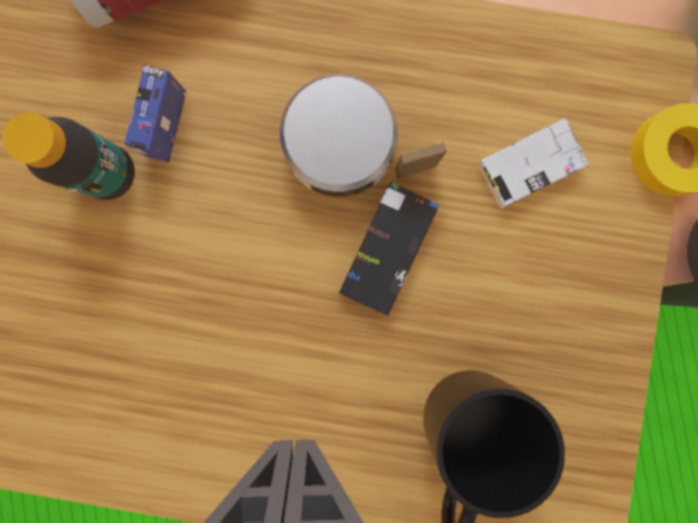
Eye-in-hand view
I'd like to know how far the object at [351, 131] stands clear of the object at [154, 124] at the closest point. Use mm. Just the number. 82
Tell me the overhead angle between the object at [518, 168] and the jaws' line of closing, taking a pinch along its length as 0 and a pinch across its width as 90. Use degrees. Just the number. 26
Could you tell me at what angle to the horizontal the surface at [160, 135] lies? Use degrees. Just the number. 89
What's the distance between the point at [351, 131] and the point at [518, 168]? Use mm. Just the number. 128
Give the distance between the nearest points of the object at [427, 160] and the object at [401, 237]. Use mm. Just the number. 7
